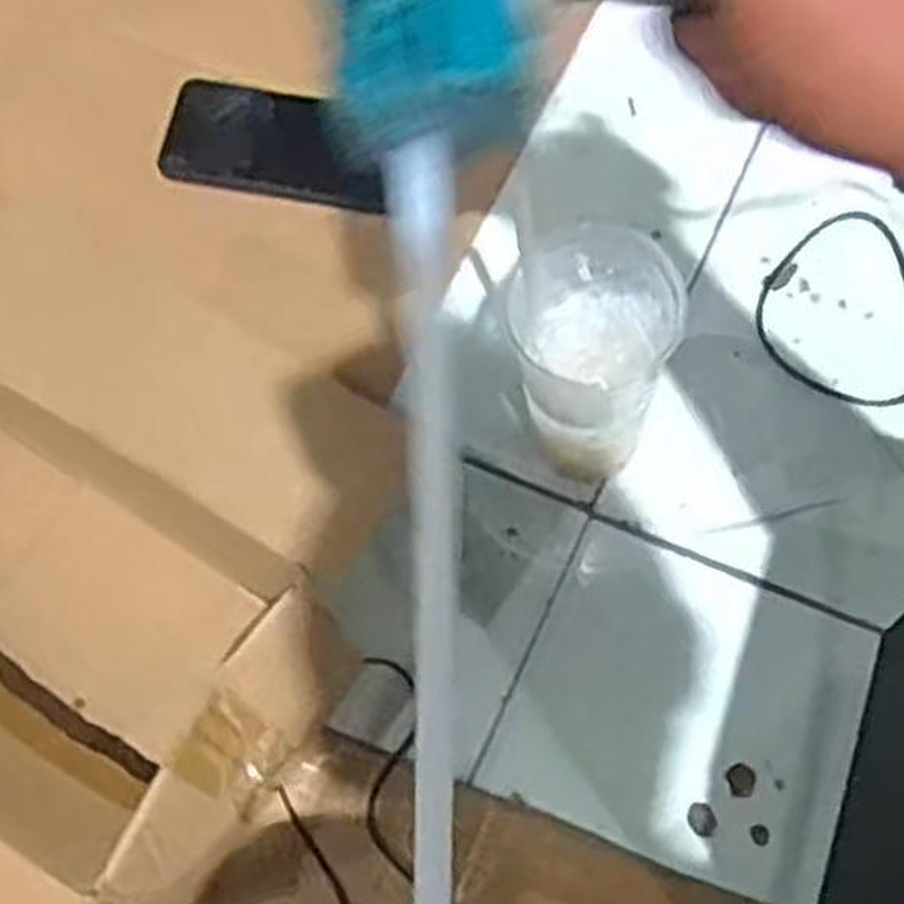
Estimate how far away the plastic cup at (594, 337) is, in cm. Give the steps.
Opposite edges: (594, 222), (594, 483)
Real size ≈ 15.3 cm
Apparent size = 483 - 222 = 261 px
Focal length ≈ 1180 px
Depth = focal length × real size / apparent size = 1180 × 15.3 / 261 = 69.2 cm
